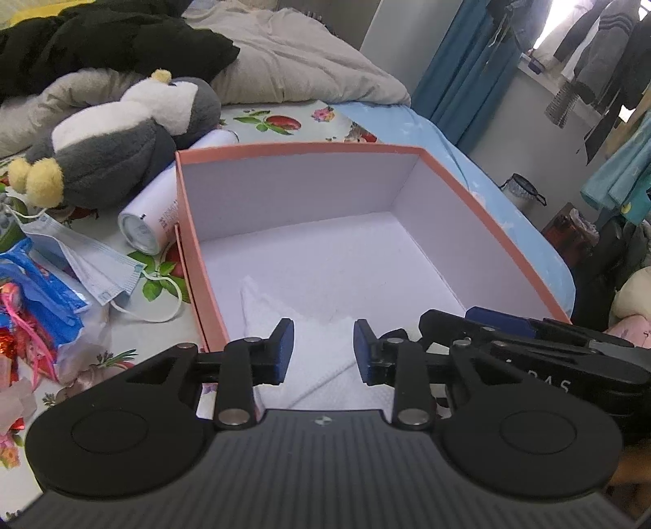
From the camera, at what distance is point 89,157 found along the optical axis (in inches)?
8.60

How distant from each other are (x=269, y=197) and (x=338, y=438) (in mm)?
290

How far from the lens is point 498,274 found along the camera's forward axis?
1.024ft

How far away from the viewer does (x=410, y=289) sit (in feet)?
1.189

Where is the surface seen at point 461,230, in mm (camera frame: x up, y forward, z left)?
(31, 349, -169)

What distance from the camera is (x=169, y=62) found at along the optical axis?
0.361 m

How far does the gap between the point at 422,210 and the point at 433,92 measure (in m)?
2.155

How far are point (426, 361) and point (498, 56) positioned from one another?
7.273ft

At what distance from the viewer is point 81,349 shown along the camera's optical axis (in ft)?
0.594

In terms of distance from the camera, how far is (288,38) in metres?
0.770

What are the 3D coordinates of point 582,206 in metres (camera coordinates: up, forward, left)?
(0.331, 1.482, -1.738)

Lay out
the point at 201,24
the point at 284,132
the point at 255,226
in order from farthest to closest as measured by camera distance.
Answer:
the point at 201,24 → the point at 284,132 → the point at 255,226

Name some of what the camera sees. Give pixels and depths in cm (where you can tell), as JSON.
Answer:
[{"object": "grey-and-white penguin plush", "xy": [122, 138], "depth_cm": 25.0}, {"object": "folded white cloth", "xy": [322, 366], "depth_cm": 25.6}, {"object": "white bottle", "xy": [163, 212], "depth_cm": 26.9}, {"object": "open pink box", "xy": [195, 244], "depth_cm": 17.2}, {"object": "blue face mask", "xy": [90, 261]}]

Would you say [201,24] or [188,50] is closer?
[188,50]

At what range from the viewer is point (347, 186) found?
0.364m

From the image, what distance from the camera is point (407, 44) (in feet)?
5.409

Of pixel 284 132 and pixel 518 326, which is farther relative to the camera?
pixel 284 132

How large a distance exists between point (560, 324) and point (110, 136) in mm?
429
